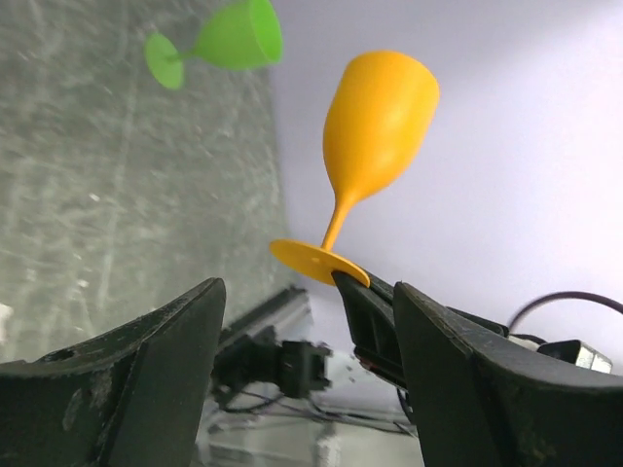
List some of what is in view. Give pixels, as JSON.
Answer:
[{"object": "orange glass", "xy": [375, 126]}]

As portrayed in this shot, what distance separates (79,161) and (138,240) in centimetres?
11.3

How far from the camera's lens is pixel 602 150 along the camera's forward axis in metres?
0.678

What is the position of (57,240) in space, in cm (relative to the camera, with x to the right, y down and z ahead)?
(-25.1, 0.5, 37.5)

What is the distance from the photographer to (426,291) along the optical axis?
829 mm

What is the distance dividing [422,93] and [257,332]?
542mm

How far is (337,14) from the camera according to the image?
806 millimetres

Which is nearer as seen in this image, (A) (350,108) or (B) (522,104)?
(A) (350,108)

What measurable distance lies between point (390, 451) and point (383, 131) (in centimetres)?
86.9

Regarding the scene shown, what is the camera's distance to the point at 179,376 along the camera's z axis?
0.096 m

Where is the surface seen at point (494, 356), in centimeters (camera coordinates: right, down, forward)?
(3.6, 2.4, 7.5)

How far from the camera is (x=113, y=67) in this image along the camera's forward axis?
1.486 feet

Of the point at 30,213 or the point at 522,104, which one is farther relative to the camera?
the point at 522,104

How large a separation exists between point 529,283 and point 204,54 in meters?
0.720

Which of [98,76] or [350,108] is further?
[98,76]

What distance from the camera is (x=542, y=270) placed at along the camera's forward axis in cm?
75.1

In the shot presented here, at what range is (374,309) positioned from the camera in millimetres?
259

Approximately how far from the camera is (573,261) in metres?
0.731
